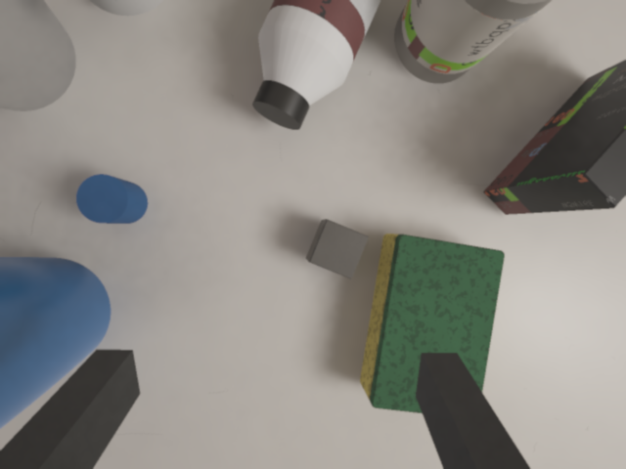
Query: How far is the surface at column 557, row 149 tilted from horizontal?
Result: 90 degrees
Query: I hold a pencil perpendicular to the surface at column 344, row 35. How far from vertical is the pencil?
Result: 41 degrees
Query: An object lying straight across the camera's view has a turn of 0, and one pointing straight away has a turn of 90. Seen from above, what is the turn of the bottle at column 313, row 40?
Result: 66 degrees
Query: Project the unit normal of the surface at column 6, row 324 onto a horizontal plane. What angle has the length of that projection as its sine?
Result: 88 degrees
